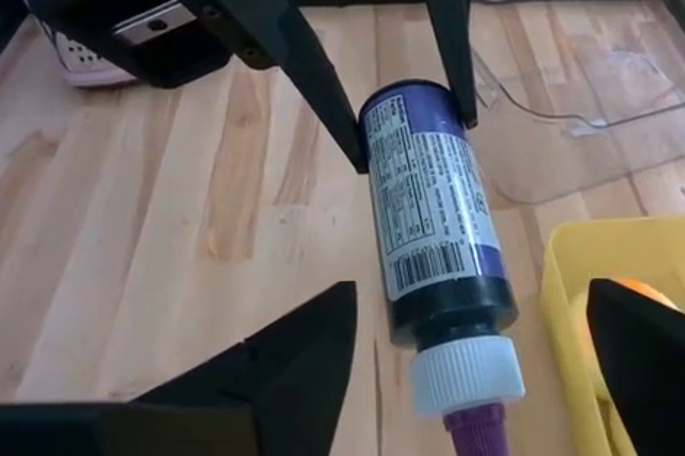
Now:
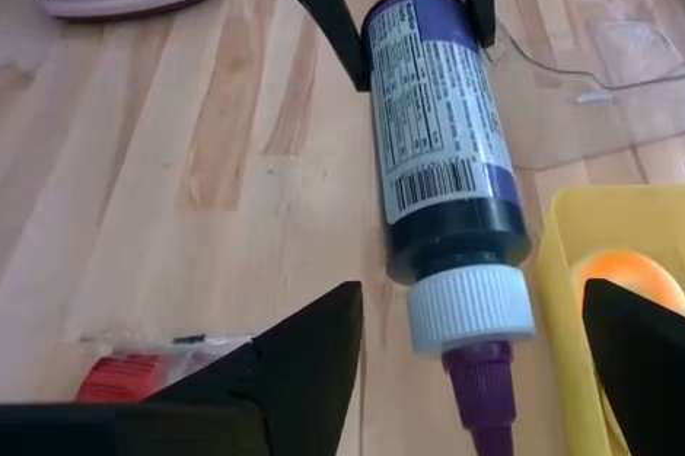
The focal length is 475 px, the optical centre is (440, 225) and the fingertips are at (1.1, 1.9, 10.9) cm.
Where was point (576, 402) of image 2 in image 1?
[584, 432]
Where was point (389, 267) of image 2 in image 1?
[393, 336]
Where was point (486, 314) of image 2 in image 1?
[480, 381]
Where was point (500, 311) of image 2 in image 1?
[492, 378]
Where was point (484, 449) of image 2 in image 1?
out of view
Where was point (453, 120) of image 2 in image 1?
[442, 205]
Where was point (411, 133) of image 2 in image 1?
[406, 220]
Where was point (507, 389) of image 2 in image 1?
[502, 447]
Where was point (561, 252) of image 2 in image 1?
[561, 288]
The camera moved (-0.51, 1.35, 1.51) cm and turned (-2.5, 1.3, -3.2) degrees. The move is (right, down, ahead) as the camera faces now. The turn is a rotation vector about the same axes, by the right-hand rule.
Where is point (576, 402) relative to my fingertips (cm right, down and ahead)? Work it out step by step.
In image 1: (584, 432)
Lens distortion: small
With the camera's turn undone = (584, 432) rotated by (2.5, -1.3, 3.2) degrees = (559, 414)
Parallax in x = 559 - 576 = -17 px
Pixels from centre = 559 - 440 = 119 px
Depth = (focal length * move right - pixels from centre * move ahead) / parallax = (475 * (-0.51) - 119 * 1.51) / (-17) = (-242.25 - 179.69) / (-17) = -421.94 / (-17) = 24.8 cm
Right of the camera = (x - centre x) * depth / focal length = (576 - 440) * 24.8 / 475 = 7.1 cm
Down from the camera = (y - centre y) * depth / focal length = (402 - 225) * 24.8 / 475 = 9.2 cm
From the fingertips = (right, down, depth) - fingertips = (7.1, 9.2, 24.8) - (1.1, 1.9, 10.9) = (6.0, 7.3, 13.9) cm
Would closing now pinch that exact spot? no
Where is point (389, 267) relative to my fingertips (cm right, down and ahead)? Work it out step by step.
In image 1: (393, 336)
Lens distortion: small
With the camera's turn undone = (393, 336) rotated by (2.5, -1.3, 3.2) degrees = (377, 312)
Parallax in y = 312 - 267 = 45 px
Pixels from centre = 312 - 225 = 87 px
Depth = (focal length * move down - pixels from centre * move ahead) / parallax = (475 * 1.35 - 87 * 1.51) / 45 = (641.25 - 131.37) / 45 = 509.88 / 45 = 11.3 cm
Right of the camera = (x - centre x) * depth / focal length = (389 - 440) * 11.3 / 475 = -1.2 cm
Down from the camera = (y - centre y) * depth / focal length = (267 - 225) * 11.3 / 475 = 1.0 cm
From the fingertips = (right, down, depth) - fingertips = (-1.2, 1.0, 11.3) - (1.1, 1.9, 10.9) = (-2.3, -0.9, 0.4) cm
Would closing now pinch that exact spot? maybe
